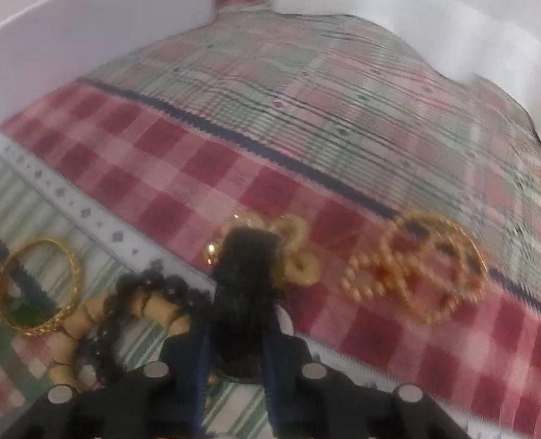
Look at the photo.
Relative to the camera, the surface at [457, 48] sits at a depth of 24.6 cm.
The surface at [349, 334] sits 15.0 cm from the camera.
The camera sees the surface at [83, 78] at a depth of 25.3 cm.
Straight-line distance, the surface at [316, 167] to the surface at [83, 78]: 24.5 cm.
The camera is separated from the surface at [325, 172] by 20.2 cm.
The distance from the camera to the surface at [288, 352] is 9.0 cm.
